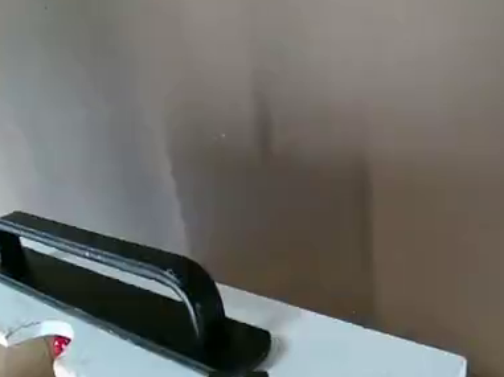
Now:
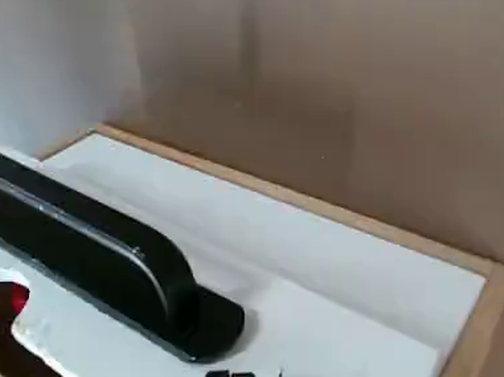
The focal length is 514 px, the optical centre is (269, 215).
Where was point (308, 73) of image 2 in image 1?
[334, 243]
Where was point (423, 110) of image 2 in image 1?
[434, 271]
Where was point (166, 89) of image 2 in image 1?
[214, 257]
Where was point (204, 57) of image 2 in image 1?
[246, 232]
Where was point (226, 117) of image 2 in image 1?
[267, 279]
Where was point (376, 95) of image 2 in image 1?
[393, 260]
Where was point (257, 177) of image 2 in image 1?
hidden
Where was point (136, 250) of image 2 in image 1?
moved
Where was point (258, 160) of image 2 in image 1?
hidden
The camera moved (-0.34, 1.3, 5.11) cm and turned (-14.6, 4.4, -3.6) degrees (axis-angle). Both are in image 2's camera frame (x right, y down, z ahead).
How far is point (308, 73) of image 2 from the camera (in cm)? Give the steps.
In image 1: (334, 243)
Lens distortion: small
With the camera's turn undone = (334, 243) rotated by (14.6, -4.4, 3.6) degrees = (297, 114)
Parallax in y = 114 − 73 = 41 px
Pixels from centre = 114 − 215 = -101 px
Depth = (focal length × move down − pixels from centre × move ahead) / parallax = (514 × 1.3 − (-101) × 5.11) / 41 = (668.2 − (-516.11)) / 41 = 1184.31 / 41 = 28.9 cm
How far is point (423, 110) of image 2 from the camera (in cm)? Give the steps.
In image 1: (434, 271)
Lens distortion: small
With the camera's turn undone = (434, 271) rotated by (14.6, -4.4, 3.6) degrees = (392, 148)
Parallax in y = 148 − 110 = 38 px
Pixels from centre = 148 − 215 = -67 px
Depth = (focal length × move down − pixels from centre × move ahead) / parallax = (514 × 1.3 − (-67) × 5.11) / 38 = (668.2 − (-342.37)) / 38 = 1010.57 / 38 = 26.6 cm
